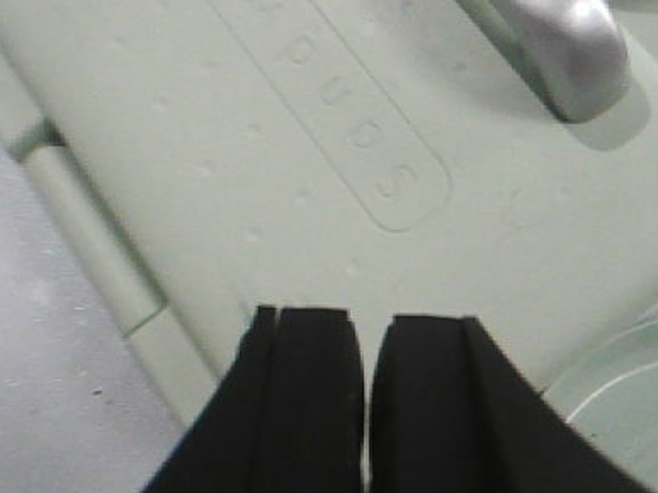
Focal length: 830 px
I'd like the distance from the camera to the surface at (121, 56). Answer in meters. Approx. 0.277 meters
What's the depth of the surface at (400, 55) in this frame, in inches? Approx. 9.9 inches
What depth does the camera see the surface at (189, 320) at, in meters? Approx. 0.263 meters
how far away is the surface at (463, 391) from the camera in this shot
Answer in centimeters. Approx. 9.9 centimeters
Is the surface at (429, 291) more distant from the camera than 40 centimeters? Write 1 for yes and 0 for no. 0
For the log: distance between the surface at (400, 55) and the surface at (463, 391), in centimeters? Approx. 17.0 centimeters
